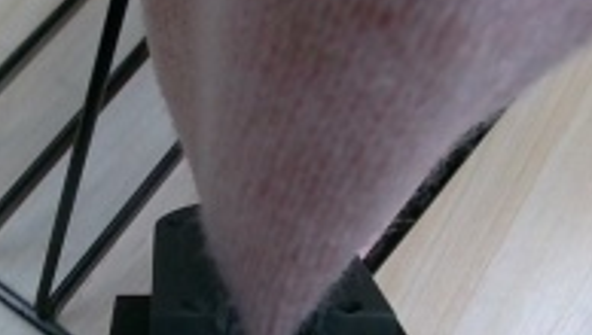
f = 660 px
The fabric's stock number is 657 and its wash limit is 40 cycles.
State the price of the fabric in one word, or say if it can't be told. Unknown
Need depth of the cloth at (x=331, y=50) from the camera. about 6.3 centimeters
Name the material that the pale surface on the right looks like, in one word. Wood
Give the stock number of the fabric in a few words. Stock number 657
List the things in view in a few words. Pinkish fuzzy fabric, black gripper, black metal bars, pale wood surface
